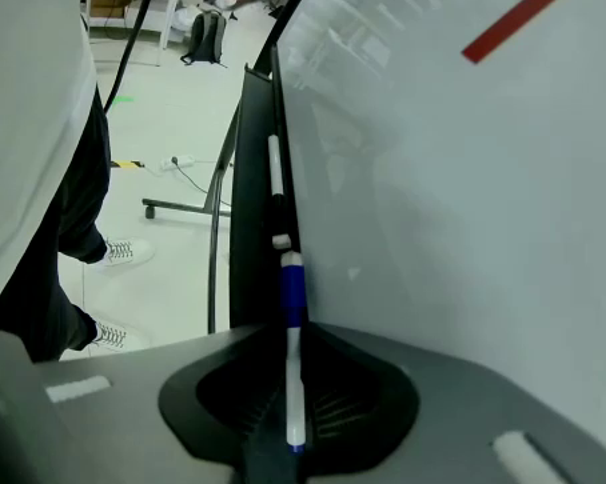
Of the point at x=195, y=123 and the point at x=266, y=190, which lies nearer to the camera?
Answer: point at x=266, y=190
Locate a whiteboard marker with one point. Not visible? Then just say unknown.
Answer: x=294, y=294
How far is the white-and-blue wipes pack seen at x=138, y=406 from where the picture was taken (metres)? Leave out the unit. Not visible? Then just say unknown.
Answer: unknown
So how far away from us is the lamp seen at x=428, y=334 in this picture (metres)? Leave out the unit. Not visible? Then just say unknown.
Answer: unknown
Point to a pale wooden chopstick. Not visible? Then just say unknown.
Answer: unknown
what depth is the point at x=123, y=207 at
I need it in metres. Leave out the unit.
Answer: 0.692
